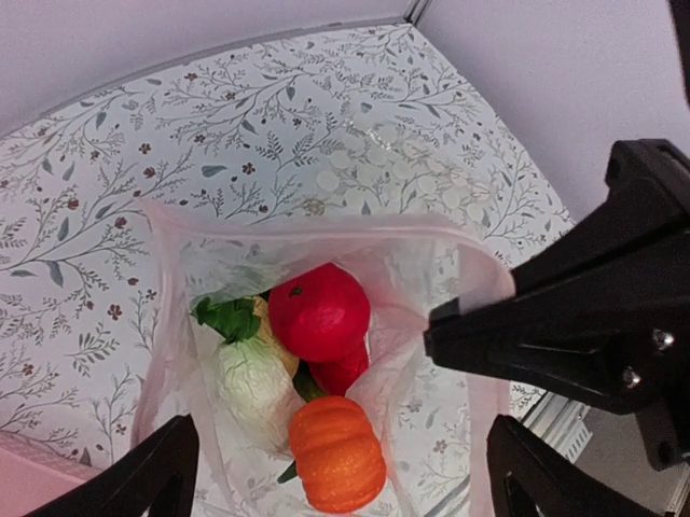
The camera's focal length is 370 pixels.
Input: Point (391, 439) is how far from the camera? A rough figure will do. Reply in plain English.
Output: Somewhere near 37 centimeters.
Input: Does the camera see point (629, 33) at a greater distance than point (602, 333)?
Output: Yes.
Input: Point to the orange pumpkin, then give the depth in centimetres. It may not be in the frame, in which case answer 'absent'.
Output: (336, 456), 19 centimeters
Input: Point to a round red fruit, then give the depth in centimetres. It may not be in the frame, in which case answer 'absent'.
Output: (318, 312), 25 centimeters
